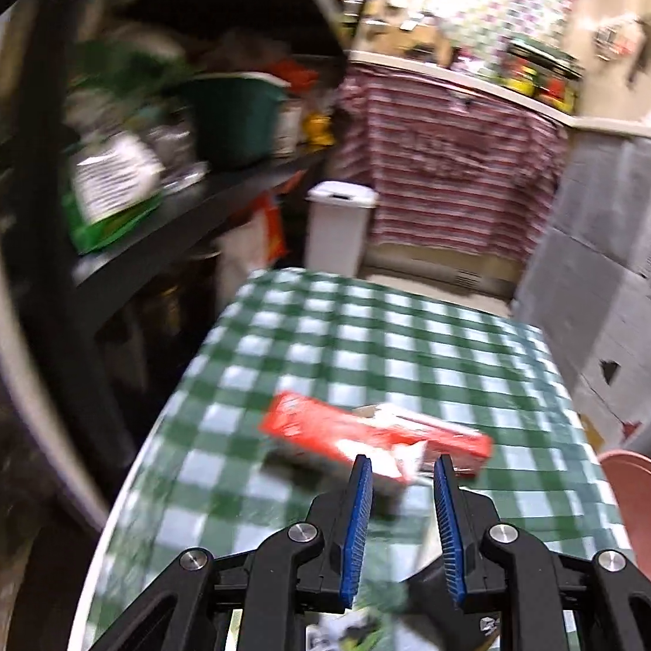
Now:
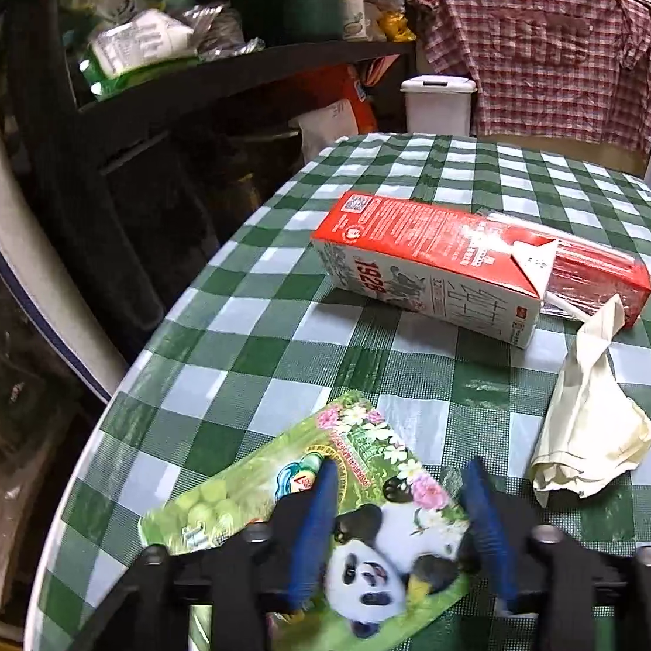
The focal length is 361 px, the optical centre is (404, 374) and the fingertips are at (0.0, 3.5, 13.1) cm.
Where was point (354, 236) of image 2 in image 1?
[294, 433]
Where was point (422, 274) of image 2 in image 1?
[336, 463]
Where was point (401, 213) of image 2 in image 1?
[323, 417]
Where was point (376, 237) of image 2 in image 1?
[308, 435]
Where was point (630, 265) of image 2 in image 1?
[475, 438]
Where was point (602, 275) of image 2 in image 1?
[454, 449]
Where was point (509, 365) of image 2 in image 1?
[389, 513]
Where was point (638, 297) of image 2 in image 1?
[479, 461]
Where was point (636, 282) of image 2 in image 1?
[478, 452]
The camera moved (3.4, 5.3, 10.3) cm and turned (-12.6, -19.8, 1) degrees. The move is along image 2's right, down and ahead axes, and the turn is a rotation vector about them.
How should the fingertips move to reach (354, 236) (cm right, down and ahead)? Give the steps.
Match in image 1: (294, 433)
Lens distortion: too large to triangulate
Estimated depth ≈ 16.6 cm
Right of the camera ≈ -2.5 cm
Down from the camera ≈ -6.7 cm
Offset = (right, down, depth) - fingertips = (-2.5, -6.7, 16.6) - (0.0, 3.5, 13.1) = (-2.5, -10.2, 3.5) cm
Between the fingers? no
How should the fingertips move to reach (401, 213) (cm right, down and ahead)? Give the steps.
Match in image 1: (323, 417)
Lens distortion: too large to triangulate
Estimated depth ≈ 16.7 cm
Right of the camera ≈ -0.2 cm
Down from the camera ≈ -8.0 cm
Offset = (right, down, depth) - fingertips = (-0.2, -8.0, 16.7) - (0.0, 3.5, 13.1) = (-0.2, -11.5, 3.6) cm
Between the fingers? no
